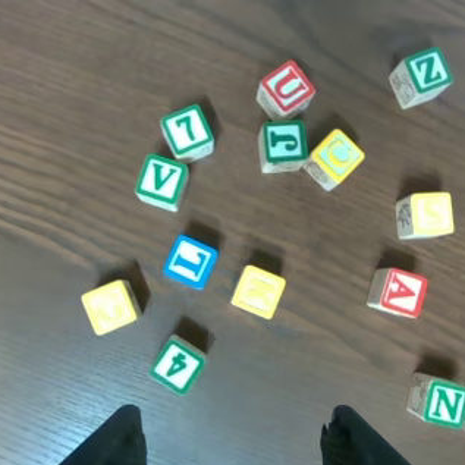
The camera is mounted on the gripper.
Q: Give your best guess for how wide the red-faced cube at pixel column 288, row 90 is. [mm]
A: about 37 mm
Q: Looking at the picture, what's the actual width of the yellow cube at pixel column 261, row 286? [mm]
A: about 31 mm
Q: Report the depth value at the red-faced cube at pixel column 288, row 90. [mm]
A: about 344 mm
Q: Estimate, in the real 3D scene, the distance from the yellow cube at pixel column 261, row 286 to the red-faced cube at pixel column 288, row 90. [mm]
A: about 143 mm
